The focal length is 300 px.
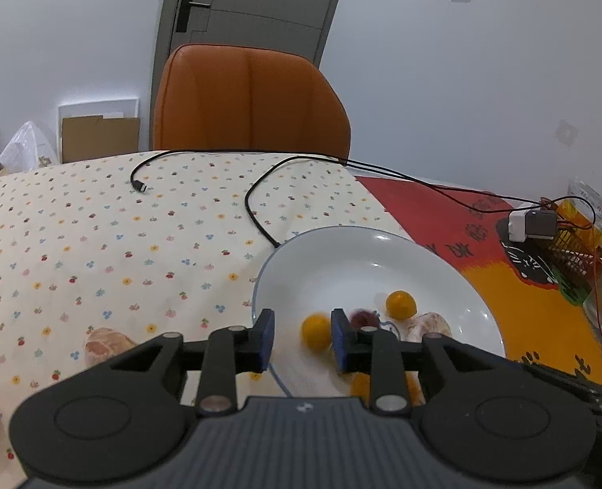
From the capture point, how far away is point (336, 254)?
0.828 feet

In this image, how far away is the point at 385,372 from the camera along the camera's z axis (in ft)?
0.239

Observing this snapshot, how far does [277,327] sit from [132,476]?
0.491ft

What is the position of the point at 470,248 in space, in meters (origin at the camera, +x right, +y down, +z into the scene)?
(0.241, 0.005, 0.380)

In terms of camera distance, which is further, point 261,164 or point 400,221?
point 261,164

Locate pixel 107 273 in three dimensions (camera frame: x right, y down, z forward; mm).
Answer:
(-154, 23, 203)

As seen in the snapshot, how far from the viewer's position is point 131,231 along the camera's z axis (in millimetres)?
246

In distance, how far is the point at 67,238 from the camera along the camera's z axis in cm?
21.5

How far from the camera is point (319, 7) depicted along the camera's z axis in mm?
1192

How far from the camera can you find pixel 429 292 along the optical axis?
0.252 m

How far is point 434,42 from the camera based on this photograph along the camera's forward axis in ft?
2.488

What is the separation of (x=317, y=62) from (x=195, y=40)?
0.659m

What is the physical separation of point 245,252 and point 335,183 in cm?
20.7

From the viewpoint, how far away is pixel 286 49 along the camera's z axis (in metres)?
1.307

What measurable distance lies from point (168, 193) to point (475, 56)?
889mm

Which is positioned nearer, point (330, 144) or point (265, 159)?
point (265, 159)

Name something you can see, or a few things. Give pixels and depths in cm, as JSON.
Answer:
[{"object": "white plate", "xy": [347, 258], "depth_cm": 25.7}, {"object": "small orange fruit", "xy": [316, 333], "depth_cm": 18.8}, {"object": "charger", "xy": [530, 224], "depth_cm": 41.0}, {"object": "orange chair", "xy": [247, 101], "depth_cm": 53.9}]

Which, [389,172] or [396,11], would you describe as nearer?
[389,172]
